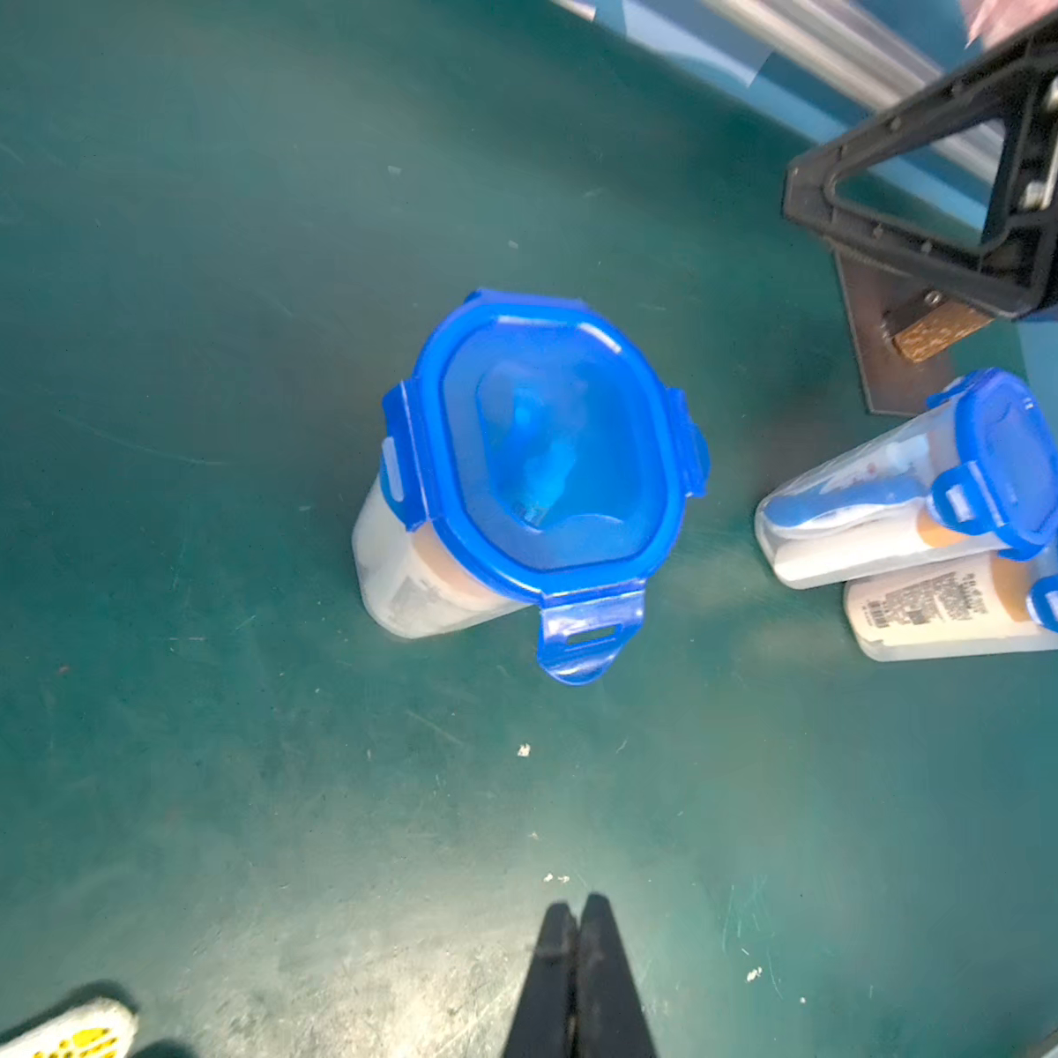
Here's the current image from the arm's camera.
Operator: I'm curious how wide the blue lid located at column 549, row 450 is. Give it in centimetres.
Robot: 8.2
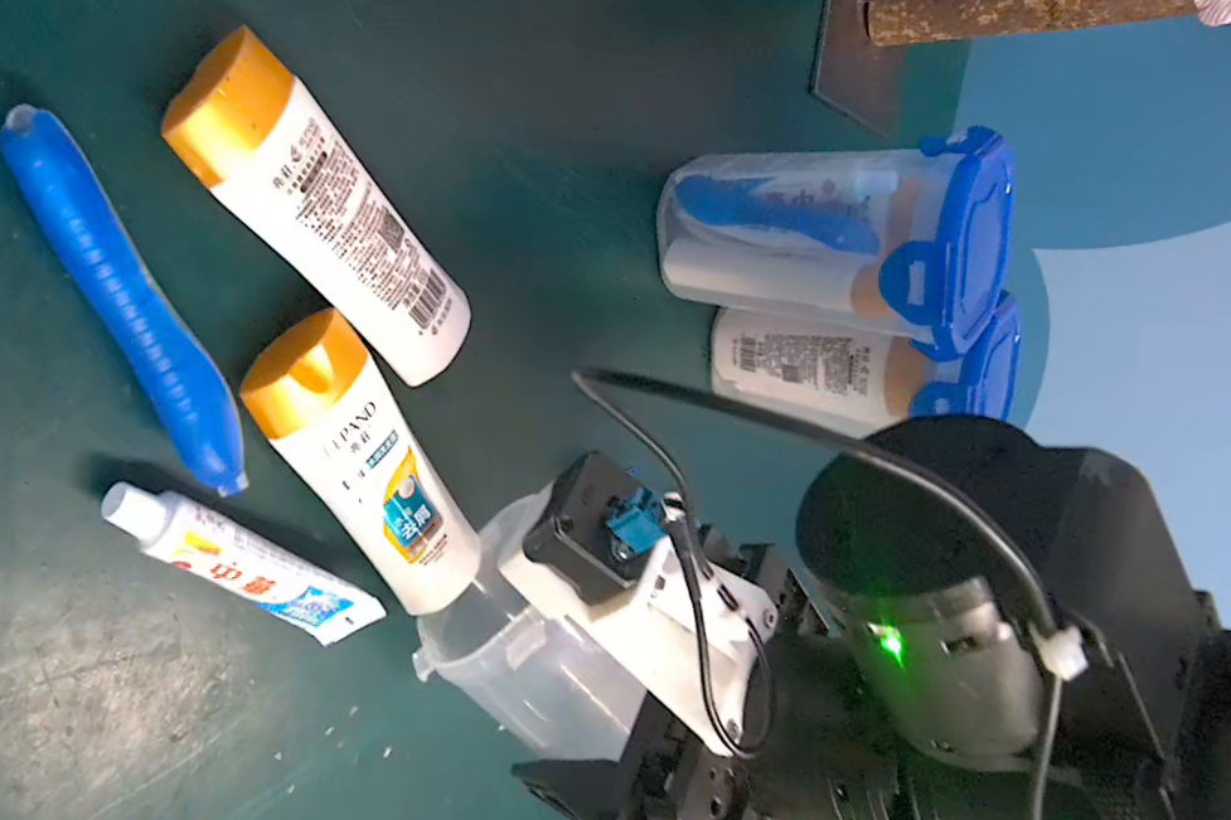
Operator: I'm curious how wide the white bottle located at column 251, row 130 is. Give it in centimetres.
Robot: 3.5
